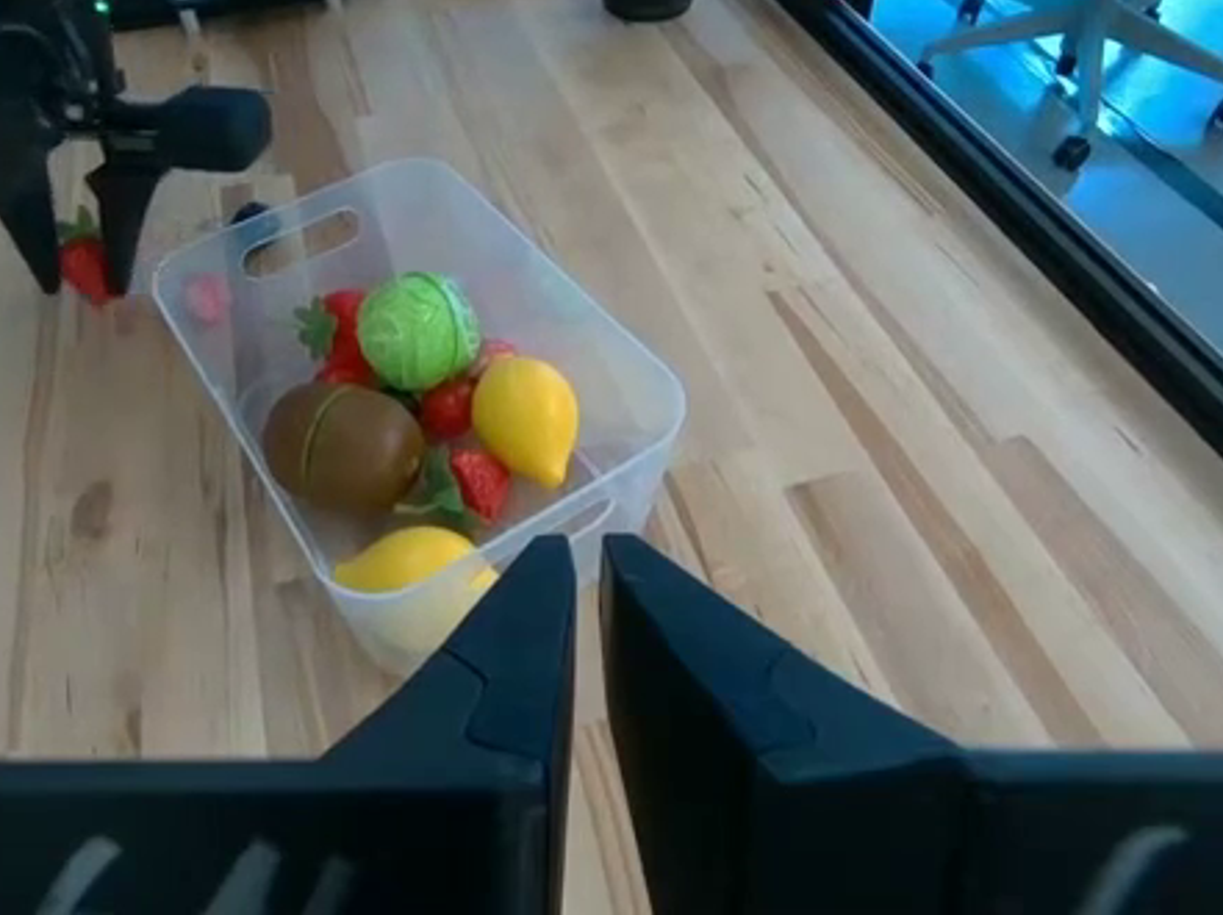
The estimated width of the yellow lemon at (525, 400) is 4.1 centimeters.
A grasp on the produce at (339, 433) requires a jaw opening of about 6.5 centimeters.
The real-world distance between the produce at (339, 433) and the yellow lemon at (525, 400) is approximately 7.7 centimeters.
